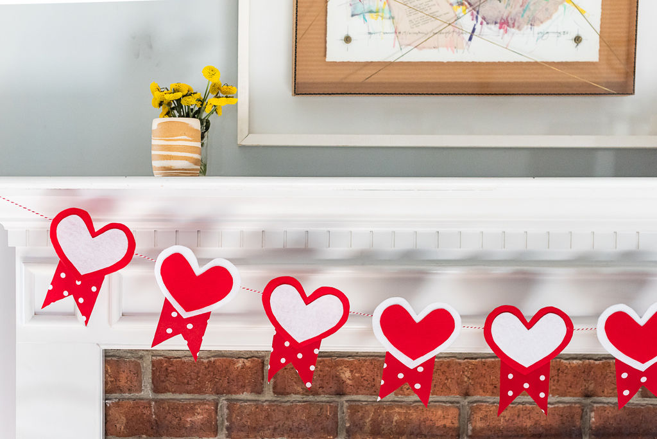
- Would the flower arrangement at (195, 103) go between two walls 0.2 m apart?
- yes
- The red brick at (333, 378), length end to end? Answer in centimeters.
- about 18.9 cm
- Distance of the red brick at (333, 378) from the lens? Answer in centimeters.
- about 102.4 cm
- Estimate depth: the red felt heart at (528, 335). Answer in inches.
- about 35.7 in
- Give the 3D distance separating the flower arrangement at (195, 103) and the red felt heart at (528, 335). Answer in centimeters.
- about 64.8 cm
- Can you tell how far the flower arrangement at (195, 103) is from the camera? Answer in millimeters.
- about 964 mm
